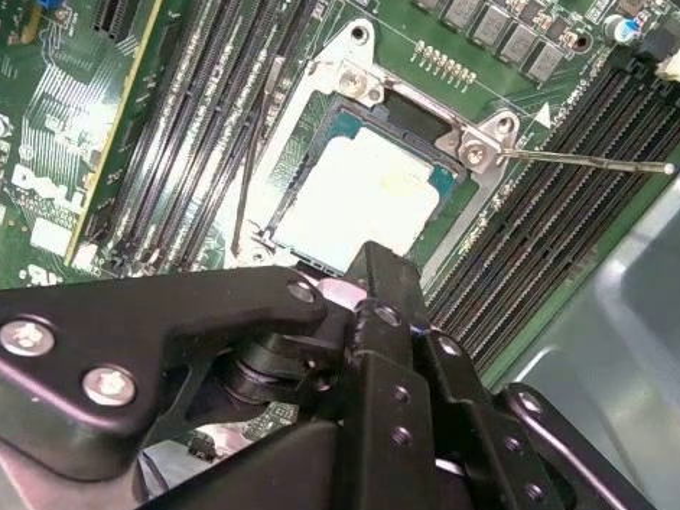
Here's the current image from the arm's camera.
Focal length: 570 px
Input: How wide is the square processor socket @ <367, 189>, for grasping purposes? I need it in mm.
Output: 44 millimeters
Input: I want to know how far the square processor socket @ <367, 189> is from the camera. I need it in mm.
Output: 198 millimeters
